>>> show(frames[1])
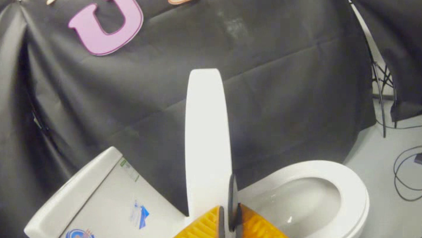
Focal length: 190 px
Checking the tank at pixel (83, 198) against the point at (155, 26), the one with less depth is the tank at pixel (83, 198).
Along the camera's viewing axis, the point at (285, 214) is 440 mm out.
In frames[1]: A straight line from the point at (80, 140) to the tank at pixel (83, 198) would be 493 mm long.
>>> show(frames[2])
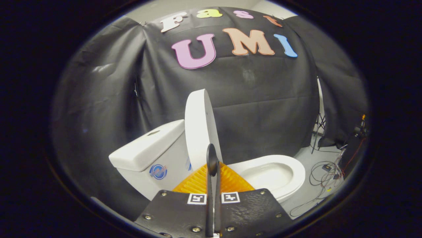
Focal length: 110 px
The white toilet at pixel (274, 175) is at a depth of 427 mm.
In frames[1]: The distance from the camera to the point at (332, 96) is 712 mm.
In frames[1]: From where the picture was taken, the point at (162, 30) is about 648 mm away.
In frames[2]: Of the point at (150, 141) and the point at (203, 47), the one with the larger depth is the point at (203, 47).
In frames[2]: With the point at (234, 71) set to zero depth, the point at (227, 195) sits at -581 mm.
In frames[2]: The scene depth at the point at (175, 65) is 652 mm.
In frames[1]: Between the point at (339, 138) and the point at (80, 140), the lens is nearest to the point at (80, 140).
